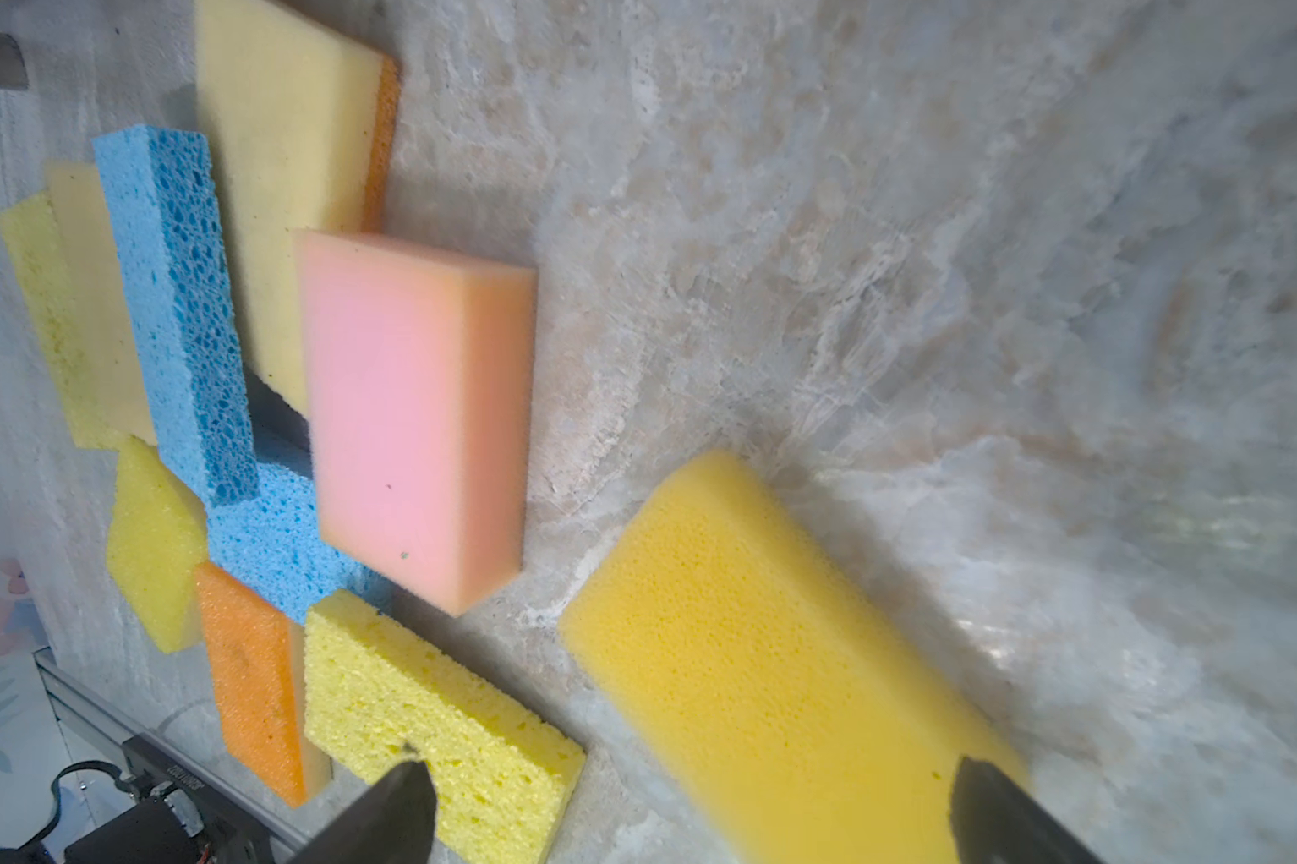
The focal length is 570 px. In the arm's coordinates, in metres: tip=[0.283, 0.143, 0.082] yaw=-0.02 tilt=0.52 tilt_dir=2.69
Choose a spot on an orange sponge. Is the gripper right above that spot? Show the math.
Orange sponge: at (254, 640)
Spot straight below the gripper: (777, 650)
Gap right in the image ~ -0.264 m
Gap up in the image ~ -0.071 m
Image right, in the arm's axes = (cos(yaw), sin(yaw)) = (cos(-0.02), sin(-0.02)) = (1.000, -0.020)
Image up, in the arm's axes = (-sin(yaw), cos(yaw)) = (0.020, 1.000)
Move = gap right * image right + gap up * image up = -0.264 * (1.000, -0.020) + (-0.071) * (0.020, 1.000) = (-0.265, -0.066) m
New position = tip + move = (0.283, 0.143) + (-0.265, -0.066) = (0.018, 0.077) m
Length of the move = sqrt((-0.265)**2 + (-0.066)**2) = 0.273 m
Lined up (within 0.02 m)? 0.273 >= 0.02, so no
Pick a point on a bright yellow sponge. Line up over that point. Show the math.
Bright yellow sponge: at (28, 224)
Spot straight below the gripper: (777, 650)
Gap right in the image ~ -0.404 m
Gap up in the image ~ 0.114 m
Image right, in the arm's axes = (cos(yaw), sin(yaw)) = (cos(-0.02), sin(-0.02)) = (1.000, -0.020)
Image up, in the arm's axes = (-sin(yaw), cos(yaw)) = (0.020, 1.000)
Move = gap right * image right + gap up * image up = -0.404 * (1.000, -0.020) + 0.114 * (0.020, 1.000) = (-0.402, 0.122) m
New position = tip + move = (0.283, 0.143) + (-0.402, 0.122) = (-0.119, 0.265) m
Length of the move = sqrt((-0.402)**2 + 0.122**2) = 0.420 m
Lined up before moving (within 0.02 m)? 0.420 >= 0.02, so no
